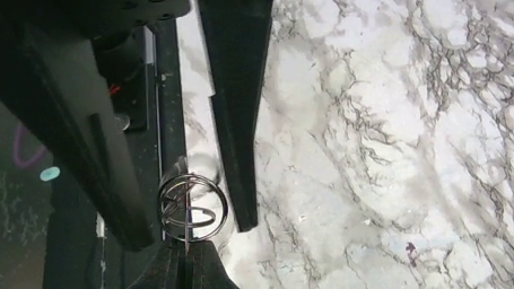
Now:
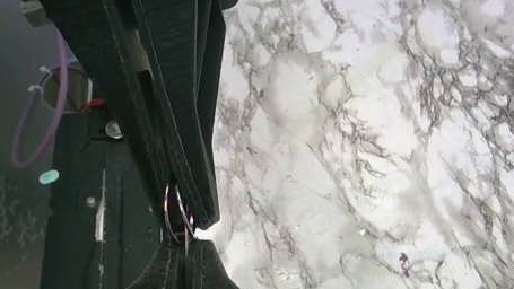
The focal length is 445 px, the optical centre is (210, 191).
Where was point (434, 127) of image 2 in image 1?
[441, 111]
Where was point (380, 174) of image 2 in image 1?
[385, 161]
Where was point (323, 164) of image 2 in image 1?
[327, 153]
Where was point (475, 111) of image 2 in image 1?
[484, 93]
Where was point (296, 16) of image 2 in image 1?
[297, 1]
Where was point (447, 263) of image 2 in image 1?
[456, 252]
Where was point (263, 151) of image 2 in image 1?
[265, 142]
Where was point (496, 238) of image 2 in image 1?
[507, 225]
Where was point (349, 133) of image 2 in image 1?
[353, 120]
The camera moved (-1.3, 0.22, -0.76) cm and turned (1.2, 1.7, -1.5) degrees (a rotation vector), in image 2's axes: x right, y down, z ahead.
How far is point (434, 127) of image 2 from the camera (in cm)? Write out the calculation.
Same point in image 1: (441, 111)
Lens distortion: small
Without the rotation = (441, 111) rotated by (-1.2, -1.7, 1.5) degrees = (426, 127)
Parallax in x = 426 − 434 = -8 px, too small to triangulate
Estimated depth ≈ 51.4 cm
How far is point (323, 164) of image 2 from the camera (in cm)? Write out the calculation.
Same point in image 1: (327, 153)
Lens distortion: small
Without the rotation = (327, 153) rotated by (-1.2, -1.7, 1.5) degrees = (314, 165)
Parallax in x = 314 − 323 = -9 px, too small to triangulate
Estimated depth ≈ 49.9 cm
